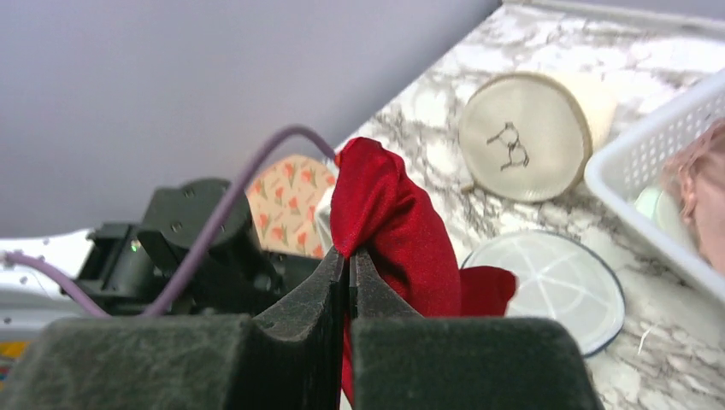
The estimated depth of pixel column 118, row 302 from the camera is 0.270 m.
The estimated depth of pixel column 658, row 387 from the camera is 0.326 m.
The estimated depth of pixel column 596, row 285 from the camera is 0.364 m.
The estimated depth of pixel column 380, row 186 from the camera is 0.140 m.
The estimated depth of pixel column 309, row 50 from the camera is 0.624 m.
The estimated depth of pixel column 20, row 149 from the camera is 0.484 m.
